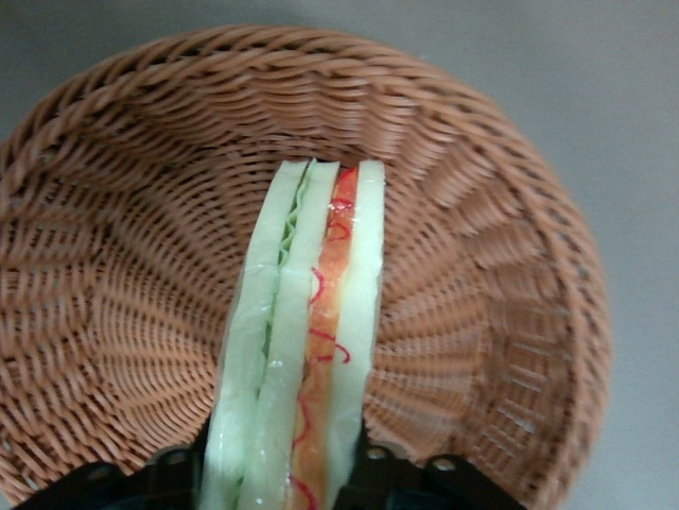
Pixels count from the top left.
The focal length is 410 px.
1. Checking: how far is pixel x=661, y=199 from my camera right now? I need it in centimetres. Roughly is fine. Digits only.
22
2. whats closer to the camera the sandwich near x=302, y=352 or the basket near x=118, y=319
sandwich
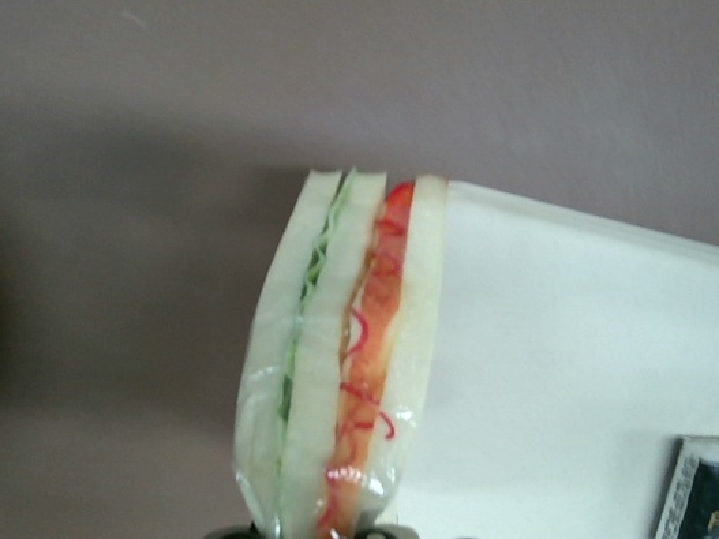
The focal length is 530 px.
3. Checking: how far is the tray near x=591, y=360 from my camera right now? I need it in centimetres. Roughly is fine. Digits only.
27
